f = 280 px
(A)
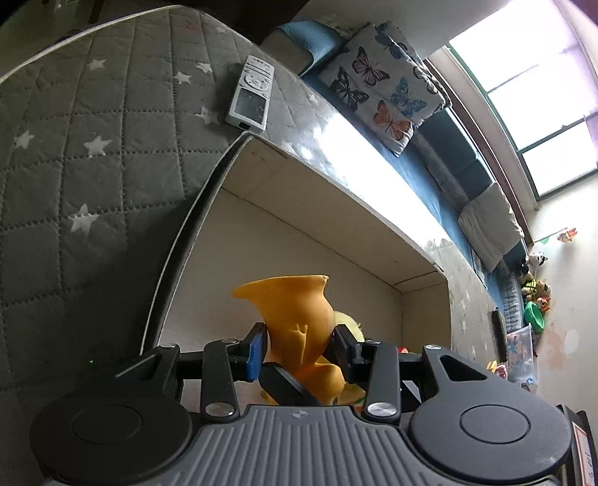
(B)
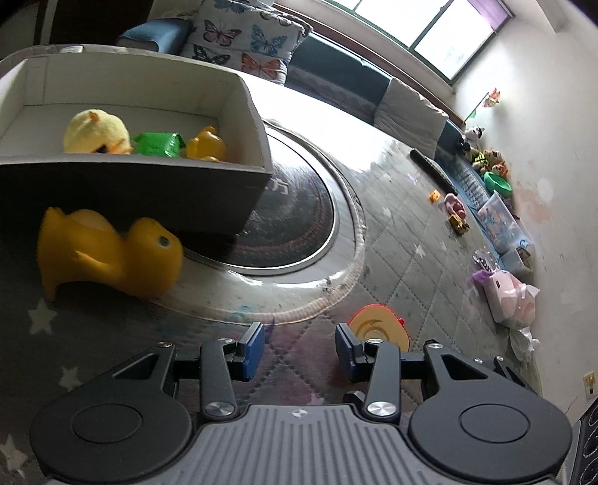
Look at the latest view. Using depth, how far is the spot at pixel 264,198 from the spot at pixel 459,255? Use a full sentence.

The Euclidean distance from the spot at pixel 264,198 to the spot at pixel 459,255 measures 36.1 cm.

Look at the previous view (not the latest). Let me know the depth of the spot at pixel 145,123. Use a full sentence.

Seen from the camera, the spot at pixel 145,123 lies at a depth of 19.8 cm.

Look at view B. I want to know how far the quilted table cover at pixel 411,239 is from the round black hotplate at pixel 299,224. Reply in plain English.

Straight-line distance, the quilted table cover at pixel 411,239 to the round black hotplate at pixel 299,224: 18.5 cm.

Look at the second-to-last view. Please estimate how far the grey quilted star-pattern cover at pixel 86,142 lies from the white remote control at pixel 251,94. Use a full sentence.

The Euclidean distance from the grey quilted star-pattern cover at pixel 86,142 to the white remote control at pixel 251,94 measures 19.2 cm.

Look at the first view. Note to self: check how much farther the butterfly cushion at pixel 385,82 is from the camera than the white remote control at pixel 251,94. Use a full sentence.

Subtracting the depth of the white remote control at pixel 251,94 from that of the butterfly cushion at pixel 385,82 gives 88.7 cm.

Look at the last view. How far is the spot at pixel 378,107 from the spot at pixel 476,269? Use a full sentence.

The real-world distance between the spot at pixel 378,107 and the spot at pixel 476,269 is approximately 173.4 cm.

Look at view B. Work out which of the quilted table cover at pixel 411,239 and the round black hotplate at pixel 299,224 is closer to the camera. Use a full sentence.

In the comparison between the quilted table cover at pixel 411,239 and the round black hotplate at pixel 299,224, the closer to the camera is the round black hotplate.

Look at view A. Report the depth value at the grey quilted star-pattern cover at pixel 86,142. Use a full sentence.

The camera sees the grey quilted star-pattern cover at pixel 86,142 at a depth of 15.9 cm.

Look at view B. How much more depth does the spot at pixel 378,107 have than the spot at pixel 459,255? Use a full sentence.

The camera's distance to the spot at pixel 378,107 is greater than its distance to the spot at pixel 459,255 by 130.2 cm.

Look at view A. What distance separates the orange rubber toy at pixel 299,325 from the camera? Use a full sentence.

The z-distance from the camera to the orange rubber toy at pixel 299,325 is 12.7 cm.

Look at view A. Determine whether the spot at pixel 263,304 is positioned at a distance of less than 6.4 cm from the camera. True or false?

false

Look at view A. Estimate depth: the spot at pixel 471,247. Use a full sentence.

The spot at pixel 471,247 lies at roughly 177.3 cm from the camera.

